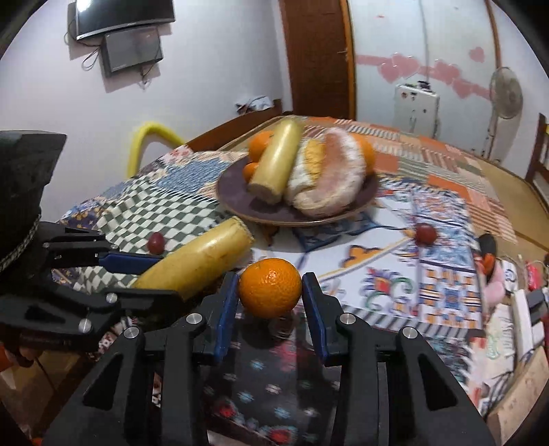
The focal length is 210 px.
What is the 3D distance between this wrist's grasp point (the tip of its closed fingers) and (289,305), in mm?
25

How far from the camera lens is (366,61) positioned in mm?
1321

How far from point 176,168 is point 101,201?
19.5cm

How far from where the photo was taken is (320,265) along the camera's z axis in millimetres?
167

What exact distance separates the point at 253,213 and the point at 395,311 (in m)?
0.154

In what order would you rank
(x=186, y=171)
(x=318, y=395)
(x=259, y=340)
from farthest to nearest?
(x=186, y=171), (x=259, y=340), (x=318, y=395)

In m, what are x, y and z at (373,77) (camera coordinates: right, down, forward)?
(0.956, -1.371, 1.392)

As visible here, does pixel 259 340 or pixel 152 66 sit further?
pixel 152 66

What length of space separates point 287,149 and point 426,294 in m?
0.194

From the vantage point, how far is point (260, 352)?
0.385 ft

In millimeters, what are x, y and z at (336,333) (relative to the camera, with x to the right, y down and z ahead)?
(26, 40, 71)

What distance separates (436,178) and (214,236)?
31.36 inches

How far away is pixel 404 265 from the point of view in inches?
6.01

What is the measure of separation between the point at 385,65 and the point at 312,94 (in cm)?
118.4

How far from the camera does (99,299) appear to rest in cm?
8.3

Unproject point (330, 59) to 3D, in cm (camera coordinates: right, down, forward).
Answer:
(74.8, -200.4, 185.1)

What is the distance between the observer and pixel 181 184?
0.320 meters

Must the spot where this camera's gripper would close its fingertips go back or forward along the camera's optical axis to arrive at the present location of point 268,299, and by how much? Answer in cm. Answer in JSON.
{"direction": "back", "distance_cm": 2.6}

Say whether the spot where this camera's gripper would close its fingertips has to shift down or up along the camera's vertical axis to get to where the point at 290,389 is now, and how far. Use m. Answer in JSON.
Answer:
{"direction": "down", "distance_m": 0.058}

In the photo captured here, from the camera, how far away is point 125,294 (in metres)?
0.100

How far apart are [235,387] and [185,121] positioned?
5.418 feet

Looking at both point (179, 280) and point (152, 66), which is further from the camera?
point (152, 66)

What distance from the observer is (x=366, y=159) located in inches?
7.90

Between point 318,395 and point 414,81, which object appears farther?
point 414,81

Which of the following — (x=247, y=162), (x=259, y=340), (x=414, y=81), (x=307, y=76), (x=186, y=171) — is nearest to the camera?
(x=259, y=340)

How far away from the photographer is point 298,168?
19.6 cm

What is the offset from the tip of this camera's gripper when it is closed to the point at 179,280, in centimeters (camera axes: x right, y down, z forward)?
(-6.2, 0.0, 0.6)
